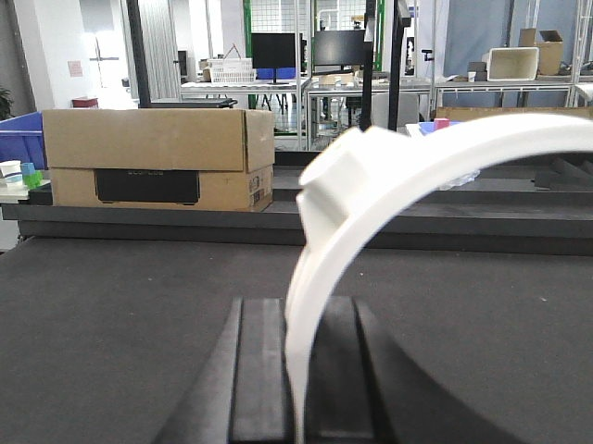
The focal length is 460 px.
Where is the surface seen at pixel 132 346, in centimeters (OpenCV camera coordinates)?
(-23.7, 20.2, 66.8)

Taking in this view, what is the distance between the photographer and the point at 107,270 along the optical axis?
892 millimetres

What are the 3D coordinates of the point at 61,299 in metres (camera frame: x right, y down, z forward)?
(-0.408, 0.160, 0.802)

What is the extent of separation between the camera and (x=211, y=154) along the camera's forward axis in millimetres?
956

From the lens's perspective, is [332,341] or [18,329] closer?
[332,341]

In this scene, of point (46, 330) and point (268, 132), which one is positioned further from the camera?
point (268, 132)

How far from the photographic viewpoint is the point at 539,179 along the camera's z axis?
1359 mm

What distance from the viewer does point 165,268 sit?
0.891 m

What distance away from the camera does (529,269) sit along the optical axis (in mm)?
841

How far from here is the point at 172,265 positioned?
2.960 feet

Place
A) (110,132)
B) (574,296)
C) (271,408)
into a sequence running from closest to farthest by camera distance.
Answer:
(271,408), (574,296), (110,132)

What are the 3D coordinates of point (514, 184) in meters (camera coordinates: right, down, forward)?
(0.673, -0.071, 1.436)

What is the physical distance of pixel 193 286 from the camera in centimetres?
82.3

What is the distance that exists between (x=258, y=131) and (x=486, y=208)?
0.561m

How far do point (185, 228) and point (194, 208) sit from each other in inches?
1.79

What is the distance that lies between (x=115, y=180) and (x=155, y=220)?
0.415 ft

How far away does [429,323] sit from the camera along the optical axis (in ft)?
2.283

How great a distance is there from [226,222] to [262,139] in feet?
0.716

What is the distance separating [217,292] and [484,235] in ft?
1.695

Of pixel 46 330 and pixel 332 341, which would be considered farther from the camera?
pixel 46 330

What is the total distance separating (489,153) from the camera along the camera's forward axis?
7.4cm

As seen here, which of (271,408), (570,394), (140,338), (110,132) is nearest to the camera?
(271,408)
